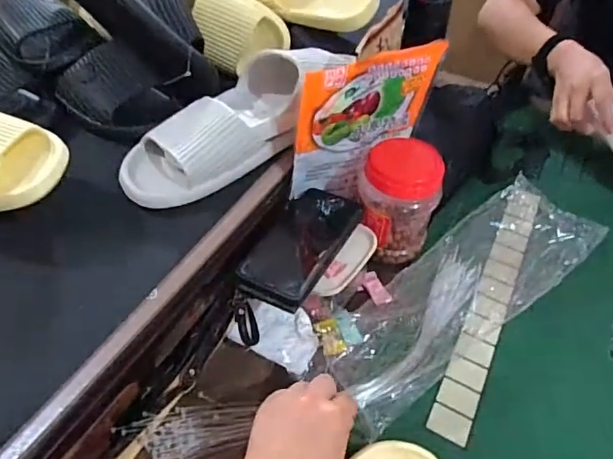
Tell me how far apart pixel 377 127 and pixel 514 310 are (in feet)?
0.865

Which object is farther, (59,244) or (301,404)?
(59,244)

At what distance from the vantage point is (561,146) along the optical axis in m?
0.803

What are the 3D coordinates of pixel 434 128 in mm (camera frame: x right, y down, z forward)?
(187, -148, 729)

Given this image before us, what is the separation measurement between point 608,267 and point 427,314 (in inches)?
10.73

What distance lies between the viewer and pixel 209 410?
0.492 meters

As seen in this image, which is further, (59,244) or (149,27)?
(149,27)

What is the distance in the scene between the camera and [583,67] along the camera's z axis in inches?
28.59

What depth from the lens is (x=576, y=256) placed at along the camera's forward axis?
629mm

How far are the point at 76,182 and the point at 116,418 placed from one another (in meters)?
0.233

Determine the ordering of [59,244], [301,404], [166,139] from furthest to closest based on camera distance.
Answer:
[166,139] > [59,244] > [301,404]

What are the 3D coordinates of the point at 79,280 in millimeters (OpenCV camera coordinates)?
(-208, 47, 461)

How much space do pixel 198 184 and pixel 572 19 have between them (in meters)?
0.879

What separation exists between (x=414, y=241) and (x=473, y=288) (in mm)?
89

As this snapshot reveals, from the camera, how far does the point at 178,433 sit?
0.473 m

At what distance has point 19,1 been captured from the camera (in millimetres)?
632

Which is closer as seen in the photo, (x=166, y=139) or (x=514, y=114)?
(x=166, y=139)

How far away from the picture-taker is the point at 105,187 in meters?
0.515

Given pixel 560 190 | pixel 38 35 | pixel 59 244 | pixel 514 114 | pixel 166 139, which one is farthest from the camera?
pixel 514 114

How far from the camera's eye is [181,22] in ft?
1.867

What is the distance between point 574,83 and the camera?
2.391ft

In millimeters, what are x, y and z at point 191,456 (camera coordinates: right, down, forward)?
(-104, 205, 461)

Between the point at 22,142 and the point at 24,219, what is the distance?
0.073m
